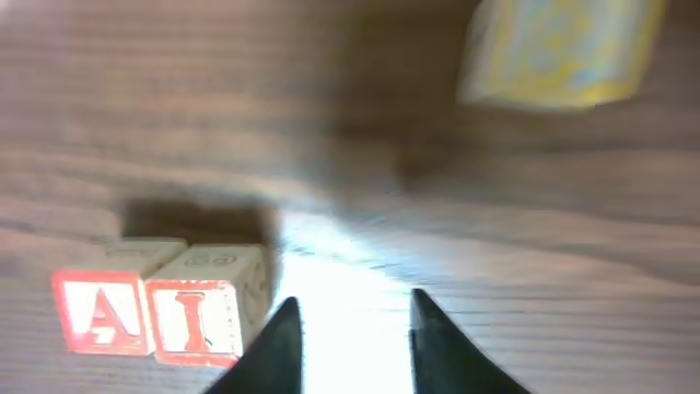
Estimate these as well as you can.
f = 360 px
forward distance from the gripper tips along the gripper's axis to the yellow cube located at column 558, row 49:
2.2 centimeters
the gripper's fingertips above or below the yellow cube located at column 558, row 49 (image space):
below
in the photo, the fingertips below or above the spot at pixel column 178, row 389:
above
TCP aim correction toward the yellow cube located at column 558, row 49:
5.2 centimeters right / 6.8 centimeters up
